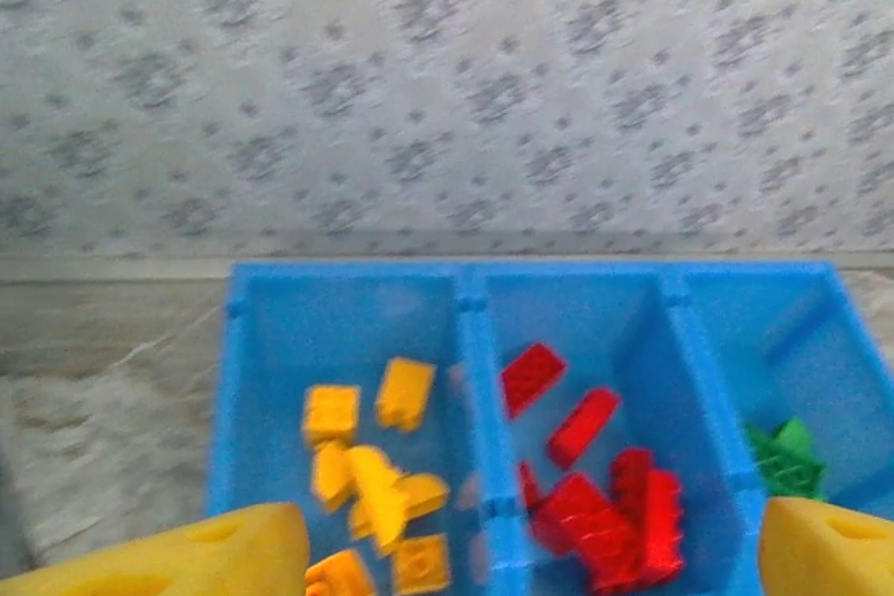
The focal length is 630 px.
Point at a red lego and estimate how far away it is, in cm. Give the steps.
Position in the image: (598, 406)
Edges: (553, 460), (611, 391)
Apparent size = sqrt((611 - 553)^2 + (460 - 391)^2) = 90 px
True size ≈ 7.0 cm
Distance from the camera = focal length * true size / apparent size = 630 * 7.0 / 90 = 49.0 cm
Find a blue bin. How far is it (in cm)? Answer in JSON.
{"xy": [704, 347], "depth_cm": 44.0}
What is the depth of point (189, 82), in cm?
41.6
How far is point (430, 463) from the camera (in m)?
0.465
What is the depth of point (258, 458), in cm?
41.3
